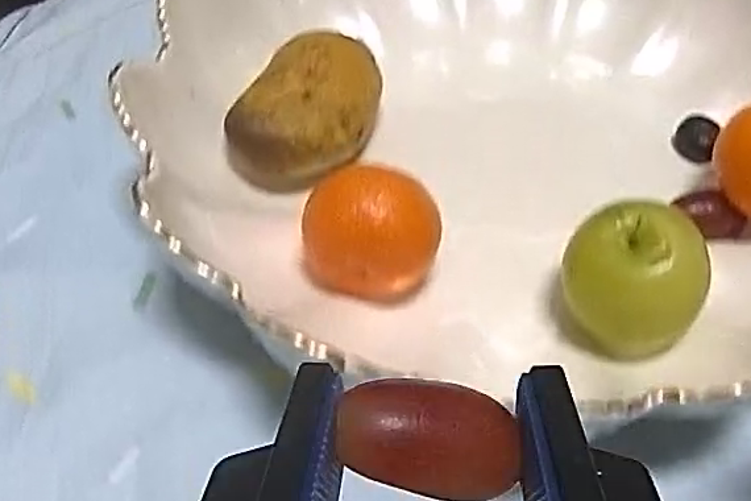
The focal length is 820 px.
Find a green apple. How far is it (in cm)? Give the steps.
Position in the image: (635, 277)
Endpoints: (634, 199), (634, 361)
Size in pixels = 361 - 199 = 162 px
Actual size: about 5.1 cm
Depth = focal length * actual size / size in pixels = 820 * 5.1 / 162 = 25.8 cm
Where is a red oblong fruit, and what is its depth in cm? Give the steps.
Position in the image: (431, 433)
Endpoints: (421, 494), (437, 382)
Size in pixels = sqrt((437 - 421)^2 + (494 - 382)^2) = 113 px
Actual size: about 1.6 cm
Depth = focal length * actual size / size in pixels = 820 * 1.6 / 113 = 11.6 cm
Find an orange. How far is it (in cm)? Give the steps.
Position in the image: (370, 230)
Endpoints: (301, 216), (438, 249)
Size in pixels = sqrt((438 - 301)^2 + (249 - 216)^2) = 141 px
Actual size: about 4.5 cm
Depth = focal length * actual size / size in pixels = 820 * 4.5 / 141 = 26.2 cm
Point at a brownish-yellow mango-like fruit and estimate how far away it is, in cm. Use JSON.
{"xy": [303, 107], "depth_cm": 29.2}
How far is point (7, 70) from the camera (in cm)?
36.0
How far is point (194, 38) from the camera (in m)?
0.304
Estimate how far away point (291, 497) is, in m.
0.084
